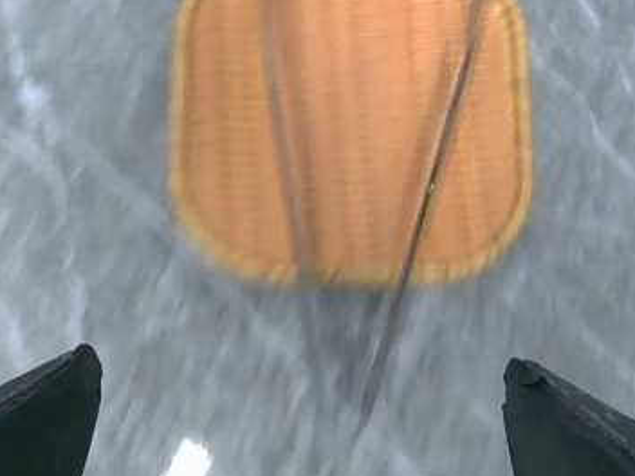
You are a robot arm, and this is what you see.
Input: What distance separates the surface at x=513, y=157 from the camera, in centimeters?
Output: 39.5
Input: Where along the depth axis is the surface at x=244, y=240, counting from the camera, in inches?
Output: 15.1
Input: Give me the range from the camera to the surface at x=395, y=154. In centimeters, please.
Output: 40.6
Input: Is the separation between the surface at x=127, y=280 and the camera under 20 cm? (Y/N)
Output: N
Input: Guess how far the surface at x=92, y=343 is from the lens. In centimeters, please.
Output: 39.0
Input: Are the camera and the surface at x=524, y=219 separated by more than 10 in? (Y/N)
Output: Y
